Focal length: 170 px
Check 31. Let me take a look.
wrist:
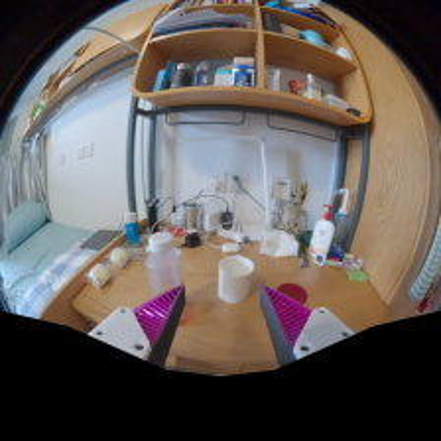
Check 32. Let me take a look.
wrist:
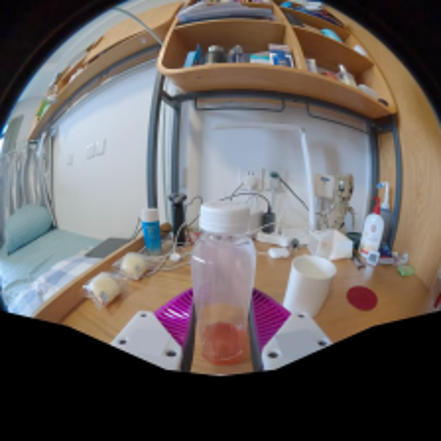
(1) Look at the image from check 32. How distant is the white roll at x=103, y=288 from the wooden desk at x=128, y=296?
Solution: 5.5 cm
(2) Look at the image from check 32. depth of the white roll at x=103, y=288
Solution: 22.7 cm
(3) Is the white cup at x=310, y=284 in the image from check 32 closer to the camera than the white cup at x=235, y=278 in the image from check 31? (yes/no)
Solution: yes
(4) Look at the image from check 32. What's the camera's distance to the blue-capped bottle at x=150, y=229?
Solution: 41.1 cm
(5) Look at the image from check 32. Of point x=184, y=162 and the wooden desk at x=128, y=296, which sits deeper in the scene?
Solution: point x=184, y=162
